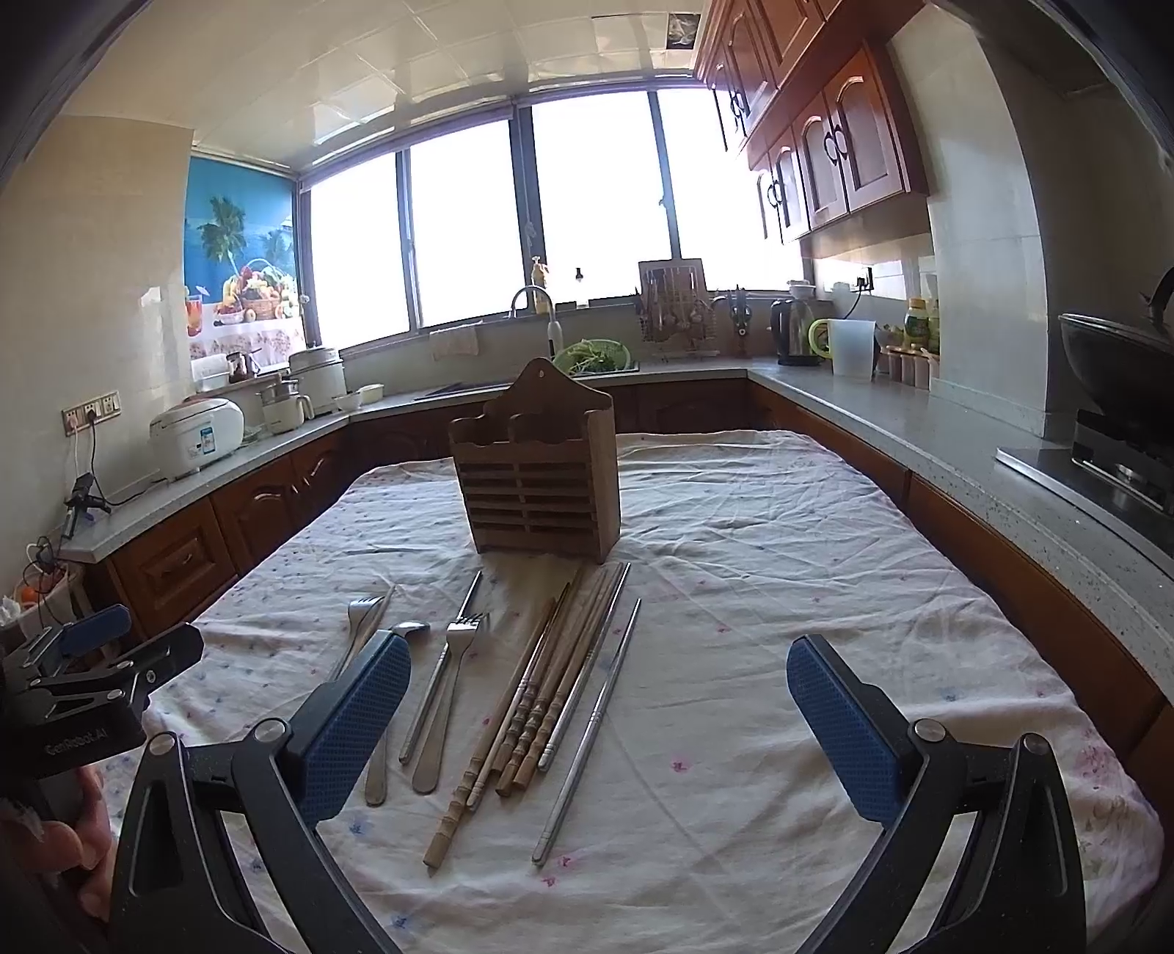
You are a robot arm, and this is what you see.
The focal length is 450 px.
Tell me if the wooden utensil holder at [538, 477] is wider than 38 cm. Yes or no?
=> no
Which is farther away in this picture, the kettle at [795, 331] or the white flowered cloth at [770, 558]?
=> kettle
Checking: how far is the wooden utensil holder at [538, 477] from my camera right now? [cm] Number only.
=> 40.2
